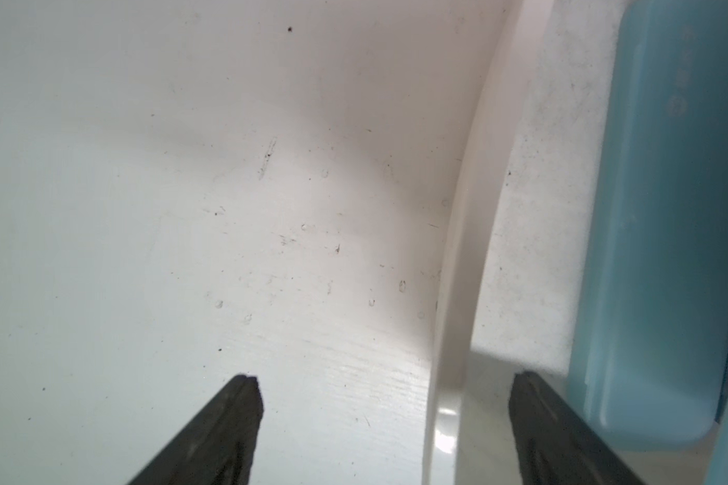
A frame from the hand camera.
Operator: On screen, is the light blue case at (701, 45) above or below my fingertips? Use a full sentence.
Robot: The light blue case at (701, 45) appears above the fingertips in the frame.
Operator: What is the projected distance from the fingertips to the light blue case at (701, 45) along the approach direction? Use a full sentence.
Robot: Ignoring sideways offset, the light blue case at (701, 45) is ahead of the fingertips along the tool axis by 0.103 m.
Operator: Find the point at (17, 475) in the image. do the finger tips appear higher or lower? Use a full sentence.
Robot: The finger tips are higher in the image.
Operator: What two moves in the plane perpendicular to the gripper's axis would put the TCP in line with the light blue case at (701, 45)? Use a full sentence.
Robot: The in-plane displacement from the gripper axis to the light blue case at (701, 45) amounts to 0.138 m right and 0.073 m up.
